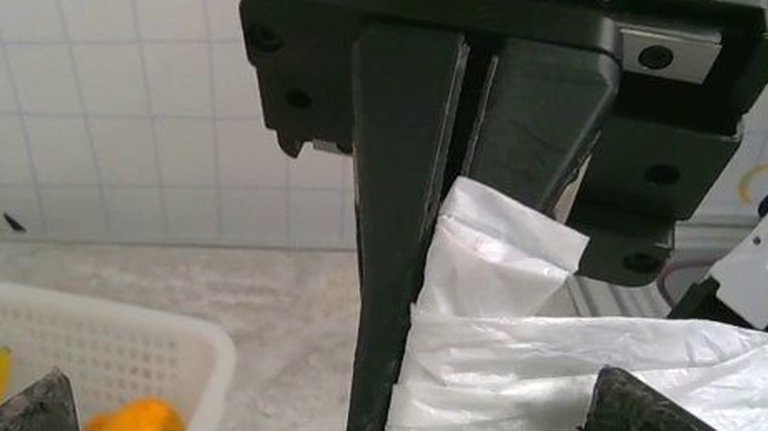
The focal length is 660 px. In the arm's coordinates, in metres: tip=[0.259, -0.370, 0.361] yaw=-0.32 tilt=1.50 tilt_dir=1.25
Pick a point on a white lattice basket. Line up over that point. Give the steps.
White lattice basket: pixel (42, 323)
Where the gripper would land: (332, 424)
Offset right in the image ~ -0.211 m
Offset up in the image ~ 0.286 m
Image right, in the arm's axes = (cos(yaw), sin(yaw)) = (cos(-0.32), sin(-0.32)) = (0.949, -0.315)
Image up, in the arm's axes = (-sin(yaw), cos(yaw)) = (0.315, 0.949)
Move = offset right * image right + offset up * image up = -0.211 * (0.949, -0.315) + 0.286 * (0.315, 0.949) = (-0.110, 0.338) m
New position = tip + move = (0.259, -0.370) + (-0.110, 0.338) = (0.149, -0.032) m
Length of the move = sqrt((-0.110)**2 + 0.338**2) = 0.355 m
Lined up already (within 0.02 m)? 0.355 >= 0.02, so no
